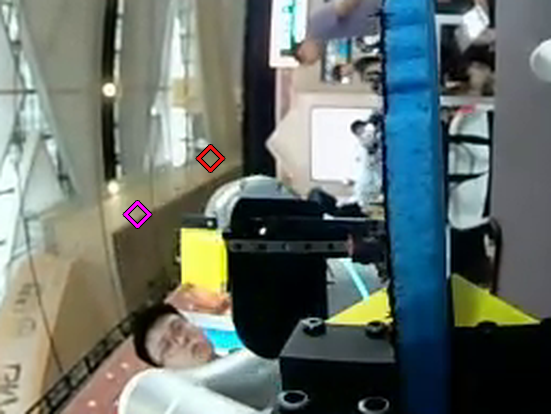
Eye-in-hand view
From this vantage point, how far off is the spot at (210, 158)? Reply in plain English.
Along the camera's viewing axis, the spot at (210, 158) is 7.10m out.
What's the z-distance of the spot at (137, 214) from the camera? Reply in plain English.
The spot at (137, 214) is at a depth of 6.30m.
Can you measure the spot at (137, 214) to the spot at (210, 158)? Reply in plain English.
The spot at (137, 214) and the spot at (210, 158) are 1.53m apart.
